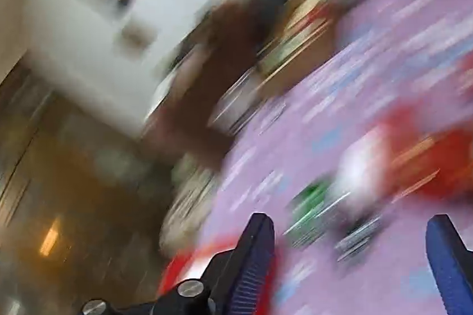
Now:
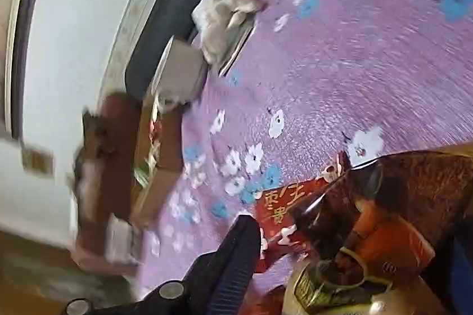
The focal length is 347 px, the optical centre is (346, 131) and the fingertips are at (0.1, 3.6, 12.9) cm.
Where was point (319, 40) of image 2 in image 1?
out of view
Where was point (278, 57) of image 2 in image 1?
out of view
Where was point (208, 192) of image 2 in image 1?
[382, 62]
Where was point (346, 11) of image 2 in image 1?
out of view
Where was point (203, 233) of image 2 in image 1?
[362, 96]
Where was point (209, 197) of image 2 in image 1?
[382, 66]
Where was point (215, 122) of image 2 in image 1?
[402, 10]
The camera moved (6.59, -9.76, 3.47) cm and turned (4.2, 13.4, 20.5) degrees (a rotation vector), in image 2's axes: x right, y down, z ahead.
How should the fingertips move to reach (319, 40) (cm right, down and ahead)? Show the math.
Match in image 1: out of view, so can't triangulate
Estimated depth ~ 24.2 cm
Right of the camera ~ -1.9 cm
Down from the camera ~ -6.5 cm
Offset = (right, down, depth) - fingertips = (-1.9, -6.5, 24.2) - (0.1, 3.6, 12.9) = (-2.0, -10.1, 11.3) cm
Between the fingers? no
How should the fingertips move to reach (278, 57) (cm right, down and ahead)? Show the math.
Match in image 1: out of view, so can't triangulate
Estimated depth ~ 28.9 cm
Right of the camera ~ -5.8 cm
Down from the camera ~ -6.4 cm
Offset = (right, down, depth) - fingertips = (-5.8, -6.4, 28.9) - (0.1, 3.6, 12.9) = (-5.9, -10.0, 16.0) cm
Between the fingers? no
